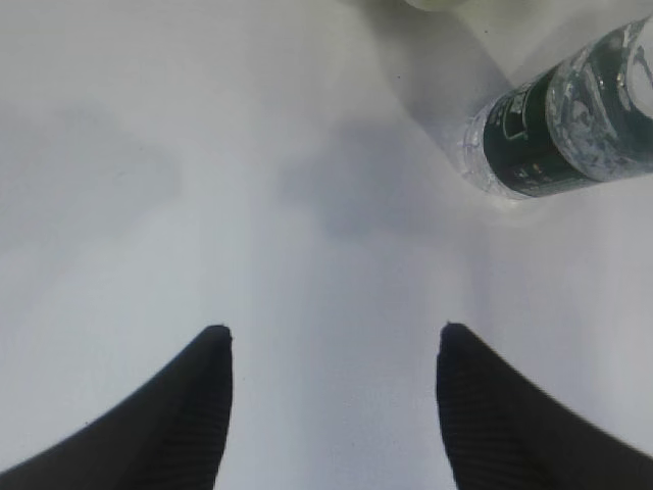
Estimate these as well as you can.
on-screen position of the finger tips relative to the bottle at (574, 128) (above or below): below
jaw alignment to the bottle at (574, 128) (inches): right: 3.6; up: 1.6
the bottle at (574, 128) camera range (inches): 7.5
